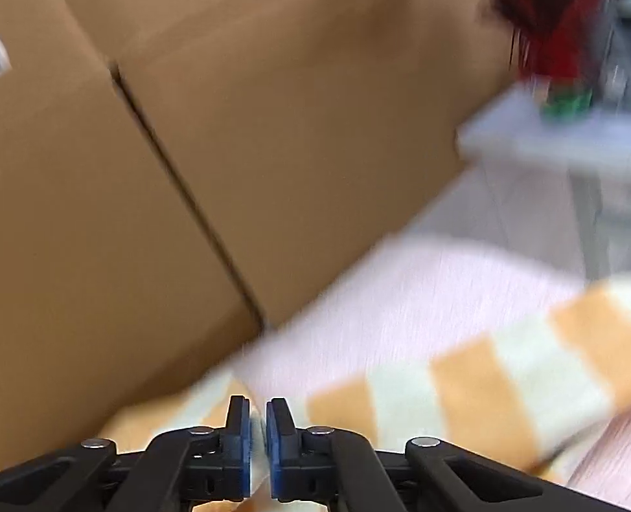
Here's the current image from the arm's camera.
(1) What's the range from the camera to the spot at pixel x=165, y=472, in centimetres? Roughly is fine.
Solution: approximately 7 centimetres
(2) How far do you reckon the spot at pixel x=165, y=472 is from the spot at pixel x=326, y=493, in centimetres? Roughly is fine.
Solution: approximately 3 centimetres
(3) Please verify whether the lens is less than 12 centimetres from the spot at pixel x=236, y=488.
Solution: yes
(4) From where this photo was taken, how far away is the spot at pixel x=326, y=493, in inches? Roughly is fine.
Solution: approximately 3 inches
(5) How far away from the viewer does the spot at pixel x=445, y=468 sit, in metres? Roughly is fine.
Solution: approximately 0.08 metres
